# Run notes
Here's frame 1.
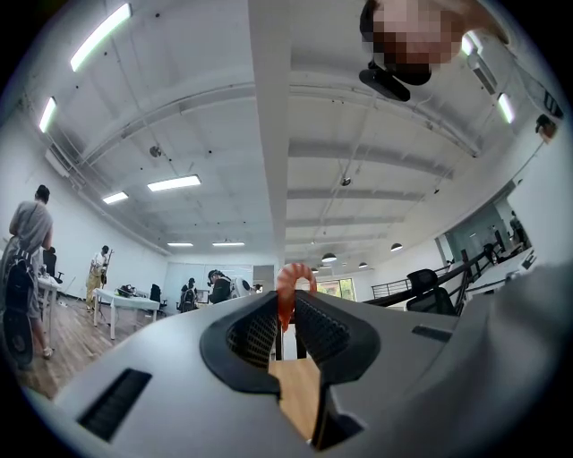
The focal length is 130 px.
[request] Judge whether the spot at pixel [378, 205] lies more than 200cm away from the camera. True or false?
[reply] true
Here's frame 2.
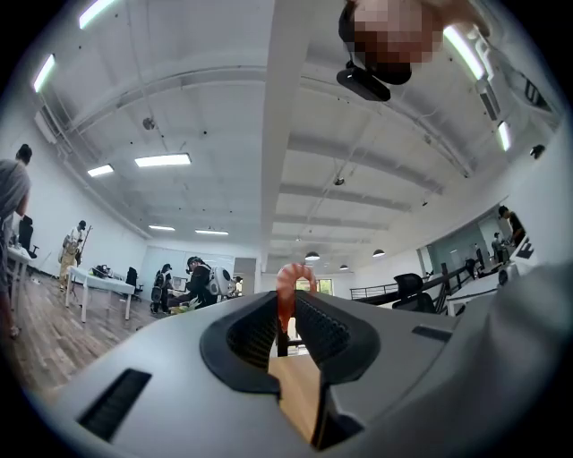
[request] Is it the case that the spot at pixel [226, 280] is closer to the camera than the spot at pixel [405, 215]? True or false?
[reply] true
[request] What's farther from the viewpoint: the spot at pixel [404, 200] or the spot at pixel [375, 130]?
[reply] the spot at pixel [404, 200]
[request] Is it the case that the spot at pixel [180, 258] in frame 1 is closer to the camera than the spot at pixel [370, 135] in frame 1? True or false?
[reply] false
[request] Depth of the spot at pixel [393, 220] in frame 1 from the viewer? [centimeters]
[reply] approximately 501cm
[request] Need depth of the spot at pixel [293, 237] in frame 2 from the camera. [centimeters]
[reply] approximately 613cm
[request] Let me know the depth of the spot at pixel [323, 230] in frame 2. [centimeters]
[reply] approximately 564cm
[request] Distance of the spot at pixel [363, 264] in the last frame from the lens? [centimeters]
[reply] approximately 640cm
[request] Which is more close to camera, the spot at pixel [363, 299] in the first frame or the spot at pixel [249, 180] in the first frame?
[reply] the spot at pixel [249, 180] in the first frame
